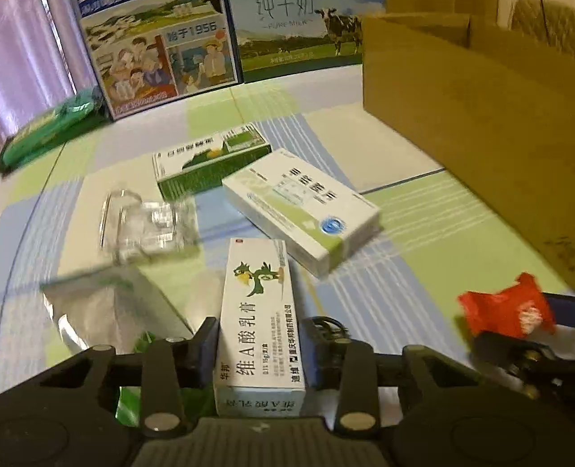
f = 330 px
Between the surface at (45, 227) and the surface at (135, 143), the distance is 0.169 metres.
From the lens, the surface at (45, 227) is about 0.308 metres away.
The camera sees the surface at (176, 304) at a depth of 0.235 metres.
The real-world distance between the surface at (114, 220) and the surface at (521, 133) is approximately 0.366 metres.
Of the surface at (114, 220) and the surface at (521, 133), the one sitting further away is the surface at (114, 220).
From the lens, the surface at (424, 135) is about 0.328 metres away.
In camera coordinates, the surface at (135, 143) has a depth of 0.410 metres.
